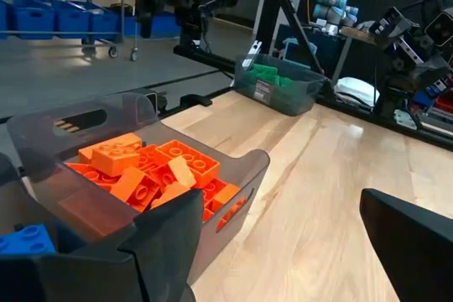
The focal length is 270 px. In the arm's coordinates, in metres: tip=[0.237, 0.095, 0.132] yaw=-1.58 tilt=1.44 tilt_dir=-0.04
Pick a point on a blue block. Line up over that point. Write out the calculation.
Blue block: at (27, 242)
Spot straight below the gripper: below the image
Error right in the image ≈ -0.139 m
Error up in the image ≈ 0.035 m
Image right, in the arm's axes = (cos(yaw), sin(yaw)) = (cos(-1.58), sin(-1.58)) = (-0.009, -1.000)
Image up, in the arm's axes = (-sin(yaw), cos(yaw)) = (1.000, -0.009)
Move = error right · image right + error up · image up = -0.139 · (-0.009, -1.000) + 0.035 · (1.000, -0.009) = (0.036, 0.139) m
New position = tip + move = (0.237, 0.095) + (0.036, 0.139) = (0.273, 0.234) m
Distance to move = √(0.036² + 0.139²) = 0.144 m
Already lined up (within 0.02 m)? 0.144 ≥ 0.02, so no
